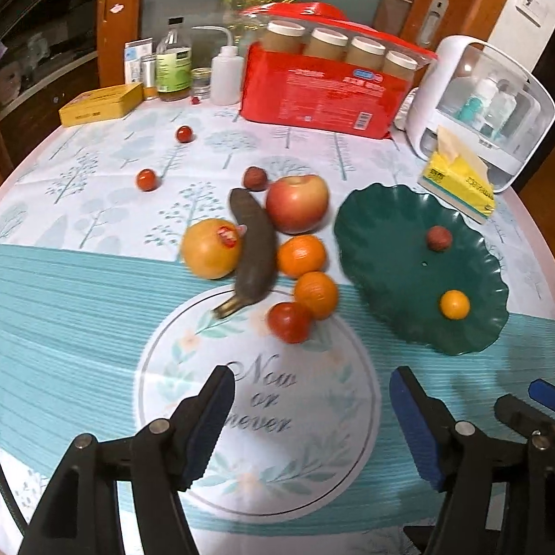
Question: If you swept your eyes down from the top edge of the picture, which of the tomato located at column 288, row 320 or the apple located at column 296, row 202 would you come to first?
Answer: the apple

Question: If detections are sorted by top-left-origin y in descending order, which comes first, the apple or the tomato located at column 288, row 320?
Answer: the tomato

